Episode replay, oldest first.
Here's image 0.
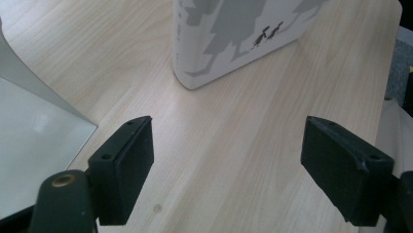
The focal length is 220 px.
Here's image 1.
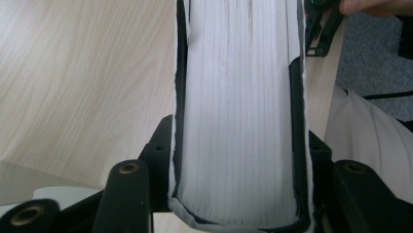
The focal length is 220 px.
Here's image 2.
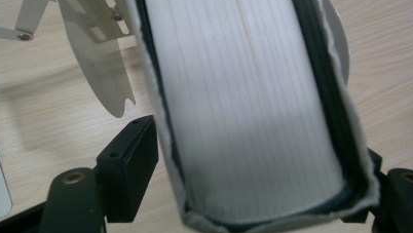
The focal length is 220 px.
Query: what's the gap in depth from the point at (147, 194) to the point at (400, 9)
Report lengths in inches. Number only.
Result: 3
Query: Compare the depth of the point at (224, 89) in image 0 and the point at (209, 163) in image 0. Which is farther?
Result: point at (224, 89) in image 0
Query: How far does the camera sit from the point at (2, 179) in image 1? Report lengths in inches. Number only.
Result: 10
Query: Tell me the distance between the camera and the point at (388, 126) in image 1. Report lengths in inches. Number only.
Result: 14
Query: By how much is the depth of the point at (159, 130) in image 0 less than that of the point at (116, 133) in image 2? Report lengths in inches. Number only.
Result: 2
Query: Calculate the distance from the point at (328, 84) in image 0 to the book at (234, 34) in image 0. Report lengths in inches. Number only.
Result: 5
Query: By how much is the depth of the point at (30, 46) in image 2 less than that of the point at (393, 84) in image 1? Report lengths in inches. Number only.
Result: 31
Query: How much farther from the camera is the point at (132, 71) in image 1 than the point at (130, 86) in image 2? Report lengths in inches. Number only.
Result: 2
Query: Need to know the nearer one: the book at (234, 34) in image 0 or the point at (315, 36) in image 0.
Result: book at (234, 34) in image 0
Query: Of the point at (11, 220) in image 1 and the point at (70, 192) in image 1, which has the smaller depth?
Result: point at (11, 220) in image 1
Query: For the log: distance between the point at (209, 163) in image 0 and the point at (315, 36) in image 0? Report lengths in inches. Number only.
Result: 8
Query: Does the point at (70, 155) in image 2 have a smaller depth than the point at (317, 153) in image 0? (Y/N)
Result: N.
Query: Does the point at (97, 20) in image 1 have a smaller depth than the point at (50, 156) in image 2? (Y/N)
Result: N.
